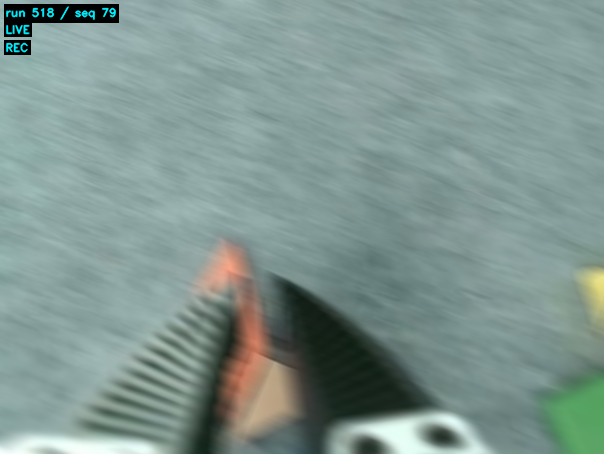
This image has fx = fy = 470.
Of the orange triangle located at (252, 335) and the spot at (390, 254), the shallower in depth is the orange triangle located at (252, 335).
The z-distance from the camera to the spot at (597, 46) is 294 millimetres.
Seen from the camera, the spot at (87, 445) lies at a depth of 71 millimetres.
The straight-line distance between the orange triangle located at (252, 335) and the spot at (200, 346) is 86 millimetres.
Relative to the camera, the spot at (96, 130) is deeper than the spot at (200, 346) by 121 millimetres.
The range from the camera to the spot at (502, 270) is 223 millimetres.
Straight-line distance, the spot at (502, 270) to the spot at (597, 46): 175 millimetres.
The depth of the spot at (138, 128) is 226 millimetres.
